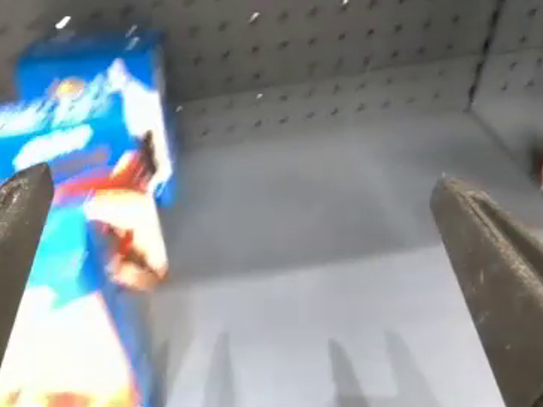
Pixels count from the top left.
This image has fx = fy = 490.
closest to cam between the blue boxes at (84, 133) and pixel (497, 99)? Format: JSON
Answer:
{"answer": "blue boxes at (84, 133)"}
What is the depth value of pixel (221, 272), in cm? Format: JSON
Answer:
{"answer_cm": 36.0}
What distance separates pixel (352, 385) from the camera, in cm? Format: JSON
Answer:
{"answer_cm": 29.8}
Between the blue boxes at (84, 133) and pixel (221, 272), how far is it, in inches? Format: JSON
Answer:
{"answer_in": 6.1}
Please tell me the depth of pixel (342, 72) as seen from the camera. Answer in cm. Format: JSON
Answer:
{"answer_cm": 45.1}
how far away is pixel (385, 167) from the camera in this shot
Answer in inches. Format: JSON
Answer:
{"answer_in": 17.6}
